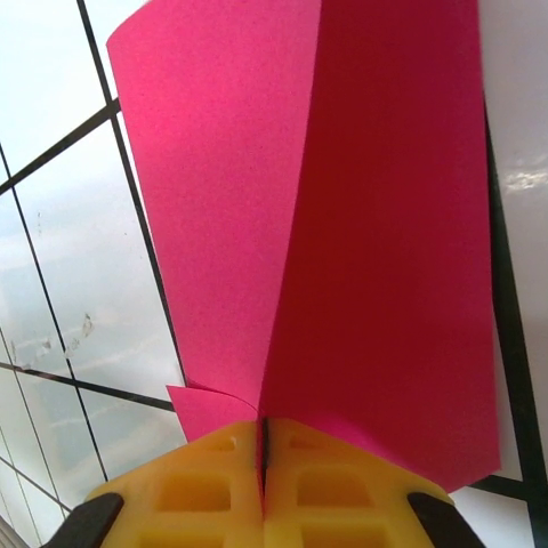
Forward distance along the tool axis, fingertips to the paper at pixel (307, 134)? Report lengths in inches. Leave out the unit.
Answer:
0.9
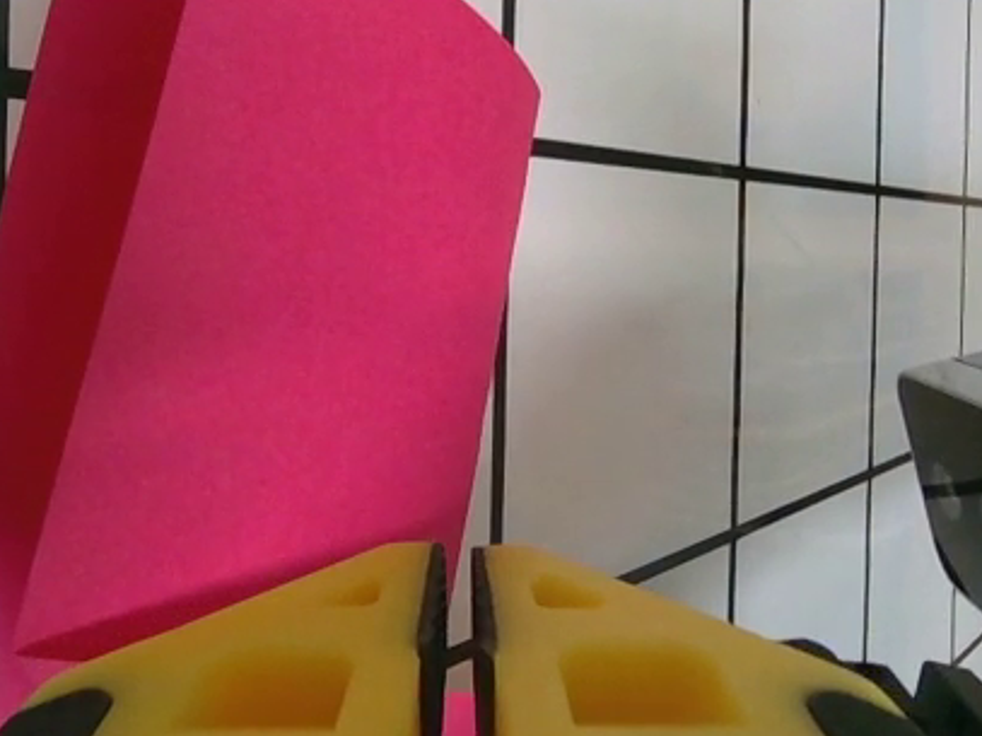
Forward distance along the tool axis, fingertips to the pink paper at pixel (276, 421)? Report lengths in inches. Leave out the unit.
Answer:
2.2
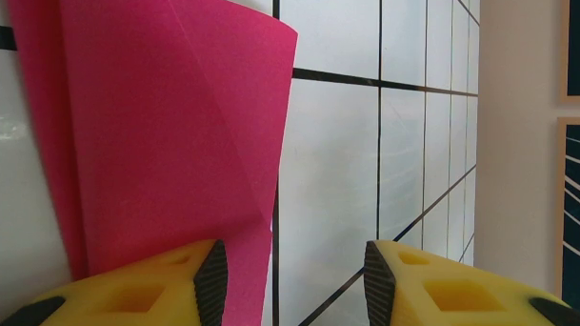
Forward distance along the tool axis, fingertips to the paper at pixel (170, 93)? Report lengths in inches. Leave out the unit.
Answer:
0.5
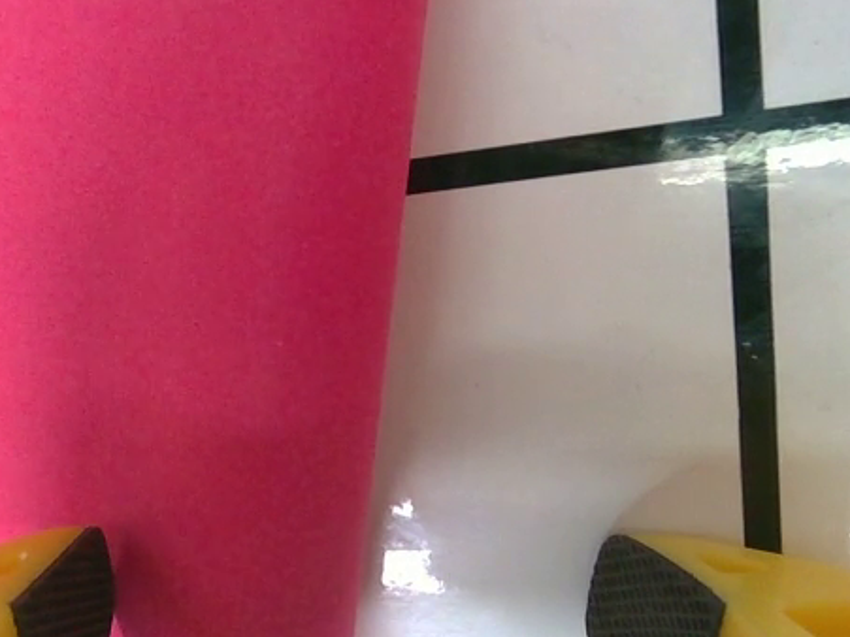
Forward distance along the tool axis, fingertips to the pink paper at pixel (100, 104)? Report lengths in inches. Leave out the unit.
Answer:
0.7
